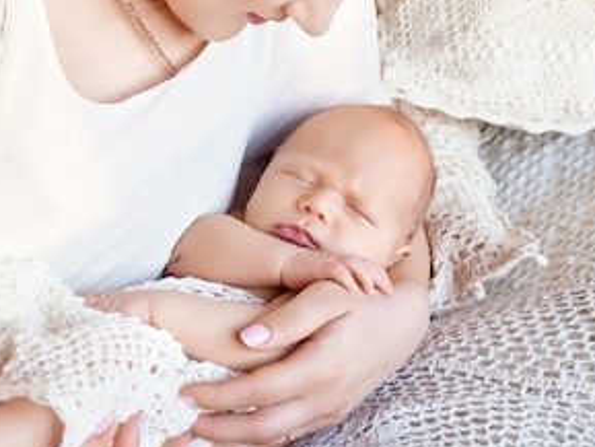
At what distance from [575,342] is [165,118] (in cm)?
46

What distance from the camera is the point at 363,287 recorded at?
1530 mm

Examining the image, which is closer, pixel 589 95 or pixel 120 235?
pixel 120 235

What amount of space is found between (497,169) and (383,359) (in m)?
0.53

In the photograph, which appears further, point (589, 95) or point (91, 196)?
point (589, 95)

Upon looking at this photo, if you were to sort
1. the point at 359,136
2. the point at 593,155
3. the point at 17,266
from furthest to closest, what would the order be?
the point at 593,155 > the point at 359,136 > the point at 17,266

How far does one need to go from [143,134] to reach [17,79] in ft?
0.58

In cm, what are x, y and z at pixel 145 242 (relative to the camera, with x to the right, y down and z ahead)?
(-15, 2, 153)

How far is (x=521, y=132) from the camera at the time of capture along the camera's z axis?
2.02 m

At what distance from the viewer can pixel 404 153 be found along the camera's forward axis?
5.46 feet

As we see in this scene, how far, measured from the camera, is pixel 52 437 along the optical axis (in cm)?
128

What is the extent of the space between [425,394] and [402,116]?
342mm

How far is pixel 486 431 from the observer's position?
1475 mm

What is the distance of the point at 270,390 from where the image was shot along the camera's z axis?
4.64 feet

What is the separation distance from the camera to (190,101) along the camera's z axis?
153cm

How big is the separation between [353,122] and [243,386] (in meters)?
0.38

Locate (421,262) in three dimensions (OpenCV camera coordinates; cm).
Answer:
(13, 4, 169)

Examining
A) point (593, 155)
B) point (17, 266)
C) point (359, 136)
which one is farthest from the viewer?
point (593, 155)

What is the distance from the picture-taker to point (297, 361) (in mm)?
1431

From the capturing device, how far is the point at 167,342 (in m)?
1.35

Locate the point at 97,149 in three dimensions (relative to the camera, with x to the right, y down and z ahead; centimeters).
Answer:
(-18, -7, 144)

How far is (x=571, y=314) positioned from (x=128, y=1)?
1.82ft

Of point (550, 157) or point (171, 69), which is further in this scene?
point (550, 157)
